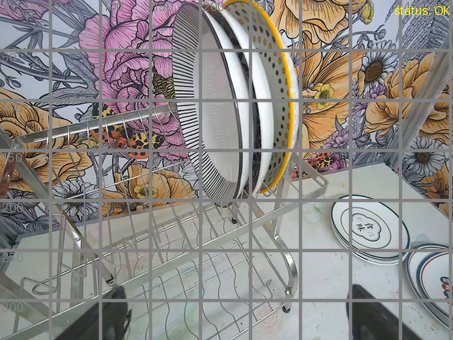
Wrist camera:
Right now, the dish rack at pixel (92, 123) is 32.5 centimeters from the gripper tips.
